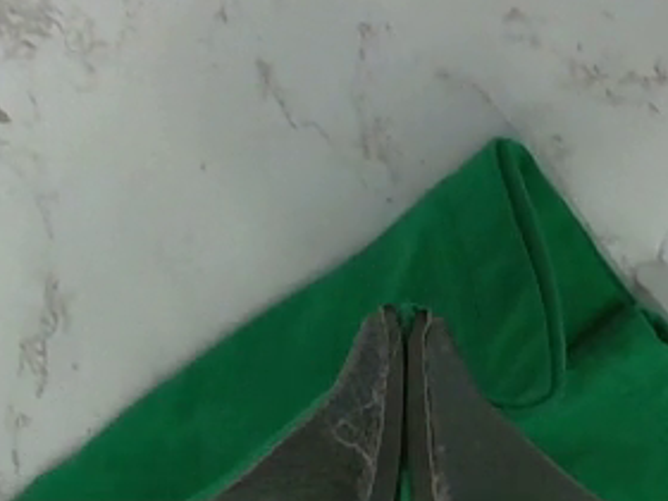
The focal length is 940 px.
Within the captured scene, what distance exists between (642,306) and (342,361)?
0.083 metres

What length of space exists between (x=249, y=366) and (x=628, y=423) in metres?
0.108

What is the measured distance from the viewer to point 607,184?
229 millimetres

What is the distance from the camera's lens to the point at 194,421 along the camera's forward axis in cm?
28.4

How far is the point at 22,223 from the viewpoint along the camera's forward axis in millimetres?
295

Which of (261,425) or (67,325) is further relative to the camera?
(67,325)

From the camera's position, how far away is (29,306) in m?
0.300

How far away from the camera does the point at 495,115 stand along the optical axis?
0.776 feet

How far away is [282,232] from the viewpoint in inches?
10.39

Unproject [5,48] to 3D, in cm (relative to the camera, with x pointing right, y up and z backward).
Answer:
(-9.7, 6.0, -28.5)

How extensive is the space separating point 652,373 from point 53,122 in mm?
185

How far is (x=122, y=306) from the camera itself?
288 mm

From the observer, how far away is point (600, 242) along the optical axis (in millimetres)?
233

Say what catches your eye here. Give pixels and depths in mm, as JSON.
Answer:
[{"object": "cloth", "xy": [497, 280], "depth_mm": 240}]

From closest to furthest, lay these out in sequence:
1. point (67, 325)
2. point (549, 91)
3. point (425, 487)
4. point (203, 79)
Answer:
1. point (425, 487)
2. point (549, 91)
3. point (203, 79)
4. point (67, 325)

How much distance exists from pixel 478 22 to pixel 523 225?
53 mm

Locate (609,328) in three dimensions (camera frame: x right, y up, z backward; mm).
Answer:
(70, -20, -231)

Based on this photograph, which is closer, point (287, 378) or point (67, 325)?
point (287, 378)
